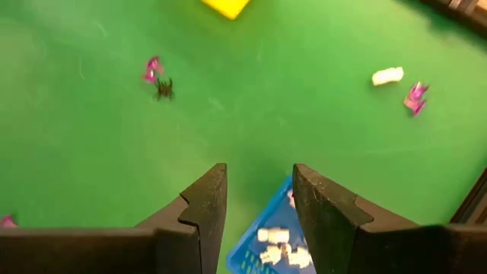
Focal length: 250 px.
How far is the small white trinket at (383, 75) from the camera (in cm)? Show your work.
True size ≈ 3.7 cm
Edge pixels: (372, 78), (403, 72)
Apparent size = √((403 - 372)² + (78 - 72)²) = 32 px
Depth = focal length · true size / apparent size = 250 · 3.7 / 32 = 28.9 cm
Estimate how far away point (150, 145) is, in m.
0.314
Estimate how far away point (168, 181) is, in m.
0.305
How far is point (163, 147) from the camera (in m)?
0.312
